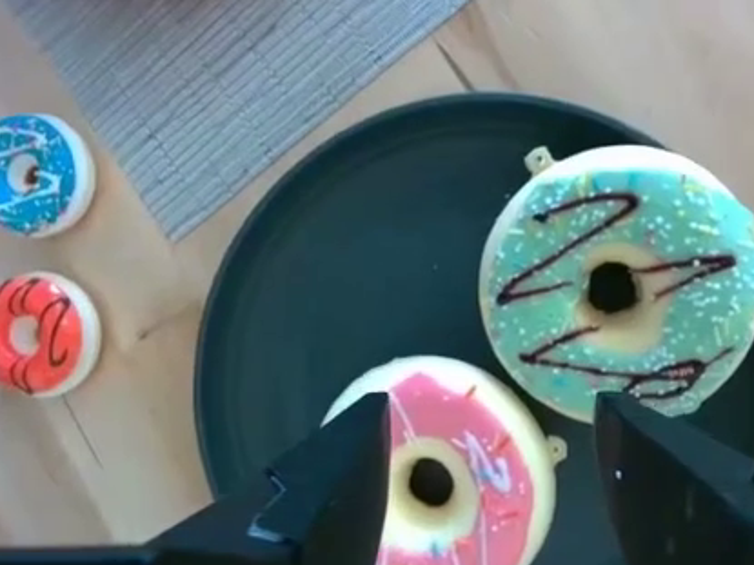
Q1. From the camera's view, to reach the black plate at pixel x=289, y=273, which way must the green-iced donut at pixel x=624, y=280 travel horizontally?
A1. left

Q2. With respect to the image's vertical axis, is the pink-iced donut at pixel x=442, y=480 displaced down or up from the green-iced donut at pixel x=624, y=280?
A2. down

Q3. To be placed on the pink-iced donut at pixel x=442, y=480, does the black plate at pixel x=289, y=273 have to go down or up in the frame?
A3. down

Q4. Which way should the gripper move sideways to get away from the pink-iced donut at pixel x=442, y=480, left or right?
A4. right

